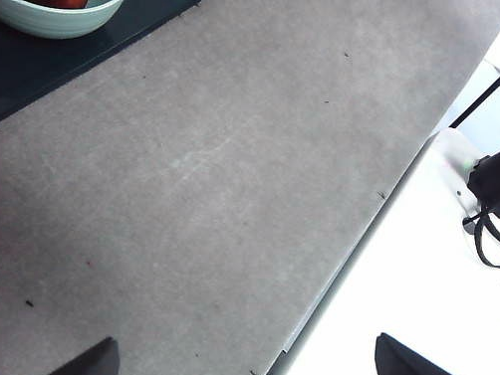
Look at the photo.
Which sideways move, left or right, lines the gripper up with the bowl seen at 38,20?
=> Left
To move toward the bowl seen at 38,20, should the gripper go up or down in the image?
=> Up
